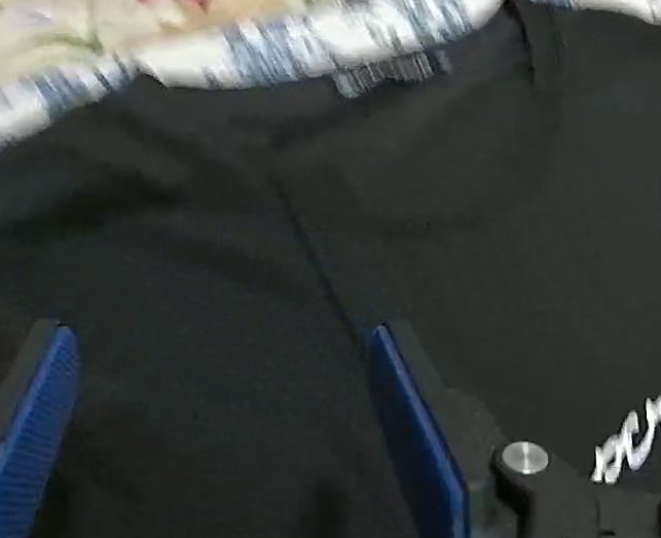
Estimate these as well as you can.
### How far off is the point at [441, 74] from whoever took this picture? No need to be exact.
26cm

### Camera-to-point at [244, 465] range? No need to be exact.
15cm

### Please report how much more distance separates the camera from the point at [556, 159] than from the point at [308, 327]. No need to be exact.
6cm

### What depth does the camera see the point at [251, 32] at? No need to be exact.
25cm

### Depth to the point at [292, 40], please. No need to be exact.
26cm

### How far away does the point at [365, 526] sit from the point where this was shot? No need to be exact.
15cm

### What distance is there between the point at [292, 40] and the point at [308, 327]? No need to be exact.
14cm

### The point at [441, 74] to the point at [251, 32], how far? No need to be exact.
8cm

